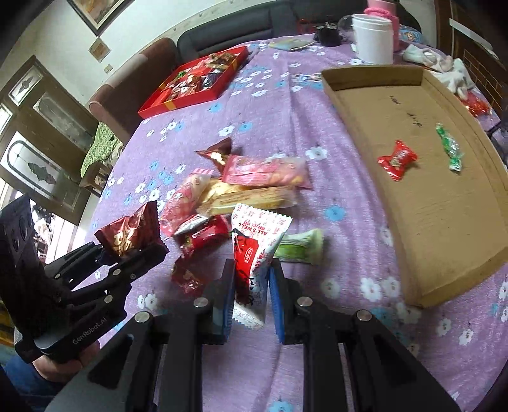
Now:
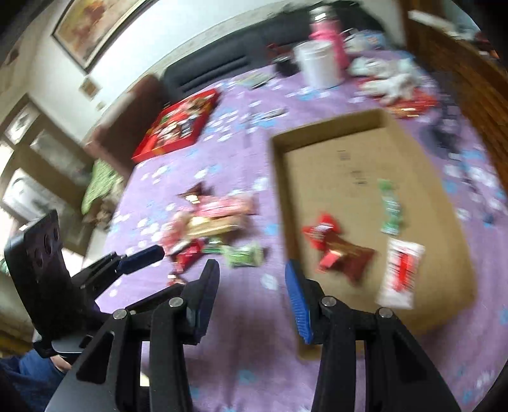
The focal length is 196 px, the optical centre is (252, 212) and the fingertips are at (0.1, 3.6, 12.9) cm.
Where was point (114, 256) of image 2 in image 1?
[92, 246]
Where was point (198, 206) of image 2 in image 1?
[224, 169]
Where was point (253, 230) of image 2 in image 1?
[307, 211]
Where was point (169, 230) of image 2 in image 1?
[176, 199]
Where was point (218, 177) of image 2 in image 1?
[251, 137]
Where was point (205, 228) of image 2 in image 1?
[235, 201]
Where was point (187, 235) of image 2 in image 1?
[205, 208]
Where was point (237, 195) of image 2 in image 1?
[283, 160]
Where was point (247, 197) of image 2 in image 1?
[298, 164]
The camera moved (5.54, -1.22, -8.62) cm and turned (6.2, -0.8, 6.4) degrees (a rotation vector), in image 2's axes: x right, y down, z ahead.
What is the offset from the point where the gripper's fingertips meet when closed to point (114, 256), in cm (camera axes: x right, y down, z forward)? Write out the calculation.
Match in image 1: (92, 246)
Lens distortion: too large to triangulate
Depth ≈ 18.5 cm
Right of the camera ≈ -16.4 cm
Down from the camera ≈ 5.2 cm
From the fingertips = (right, down, depth) − fingertips = (-16.4, 5.2, 18.5) − (0.1, 3.6, 12.9) = (-16.5, 1.6, 5.6) cm
Between the fingers? no
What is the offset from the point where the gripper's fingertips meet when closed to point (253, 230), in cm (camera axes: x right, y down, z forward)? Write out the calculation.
Match in image 1: (307, 211)
Lens distortion: small
With the camera's turn undone = (307, 211) rotated by (-6.2, 0.8, -6.4) degrees = (311, 226)
Parallax in x = 311 − 253 = 58 px
Pixels from centre = 311 − 252 = 59 px
Depth = (focal length × move right − pixels from centre × move ahead) / parallax = (196 × 5.54 − 59 × (-8.62)) / 58 = (1085.84 − (-508.58)) / 58 = 1594.42 / 58 = 27.5 cm
Right of the camera = (x − centre x) × depth / focal length = (253 − 252) × 27.5 / 196 = 0.1 cm
Down from the camera = (y − centre y) × depth / focal length = (230 − 212) × 27.5 / 196 = 2.5 cm
From the fingertips = (right, down, depth) − fingertips = (0.1, 2.5, 27.5) − (0.1, 3.6, 12.9) = (0.0, -1.1, 14.6) cm
Between the fingers? no
